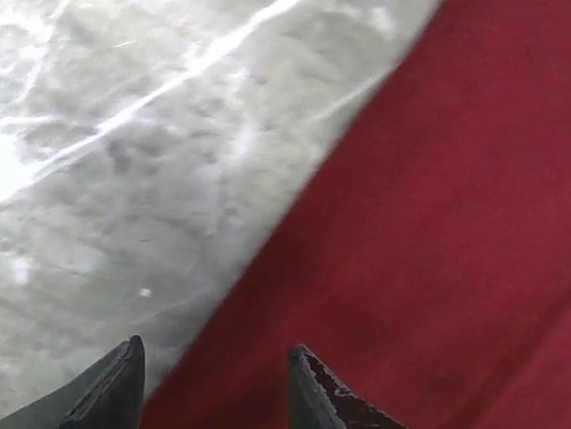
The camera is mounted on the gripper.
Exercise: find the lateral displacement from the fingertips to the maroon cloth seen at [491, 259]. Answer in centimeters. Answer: 8.8 cm right.
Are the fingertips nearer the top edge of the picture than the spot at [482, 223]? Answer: No.
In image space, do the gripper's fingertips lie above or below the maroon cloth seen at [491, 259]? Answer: Below.
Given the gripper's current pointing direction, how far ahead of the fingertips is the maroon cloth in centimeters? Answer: 4.5 cm.
